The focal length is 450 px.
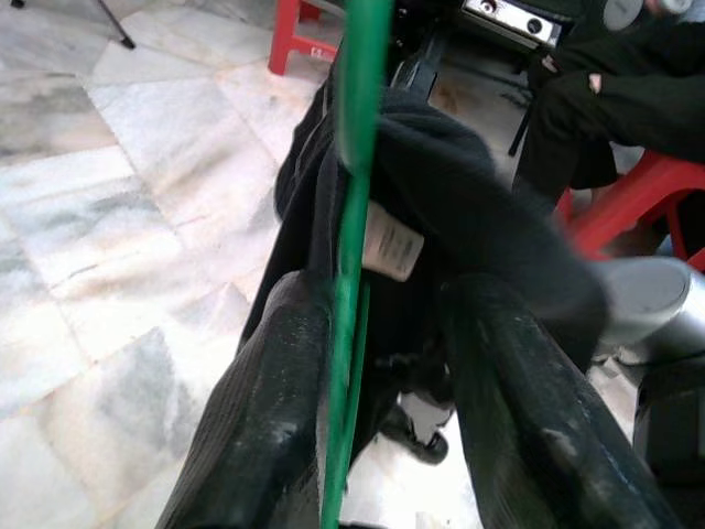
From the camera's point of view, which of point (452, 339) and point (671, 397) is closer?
point (452, 339)

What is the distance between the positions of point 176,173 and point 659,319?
1.088m

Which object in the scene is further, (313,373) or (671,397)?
(671,397)

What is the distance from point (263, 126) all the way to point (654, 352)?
115.6 centimetres

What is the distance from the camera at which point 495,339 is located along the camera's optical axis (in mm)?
69

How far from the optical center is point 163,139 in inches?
45.99

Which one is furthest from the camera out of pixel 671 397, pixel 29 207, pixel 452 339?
pixel 29 207

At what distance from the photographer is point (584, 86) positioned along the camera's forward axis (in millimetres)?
864

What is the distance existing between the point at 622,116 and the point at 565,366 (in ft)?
3.191

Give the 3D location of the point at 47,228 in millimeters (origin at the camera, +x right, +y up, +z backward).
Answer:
(-690, 84, -985)

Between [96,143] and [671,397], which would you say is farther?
[96,143]

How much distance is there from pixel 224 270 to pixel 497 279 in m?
0.988

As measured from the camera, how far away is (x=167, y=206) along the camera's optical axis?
3.511 ft

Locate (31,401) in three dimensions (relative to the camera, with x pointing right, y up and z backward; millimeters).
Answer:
(-601, -248, -815)

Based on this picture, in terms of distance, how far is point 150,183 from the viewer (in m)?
1.092

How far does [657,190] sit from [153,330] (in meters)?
1.102

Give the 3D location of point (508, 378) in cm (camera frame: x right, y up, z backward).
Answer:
(2.1, -1.6, -6.3)

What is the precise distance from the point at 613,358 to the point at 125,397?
83.2 centimetres

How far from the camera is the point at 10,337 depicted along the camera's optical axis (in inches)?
33.87

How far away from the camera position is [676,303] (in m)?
0.298

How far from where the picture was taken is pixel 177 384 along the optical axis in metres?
0.878

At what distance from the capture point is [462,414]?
0.264 feet

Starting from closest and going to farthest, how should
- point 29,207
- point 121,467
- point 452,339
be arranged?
point 452,339 → point 121,467 → point 29,207
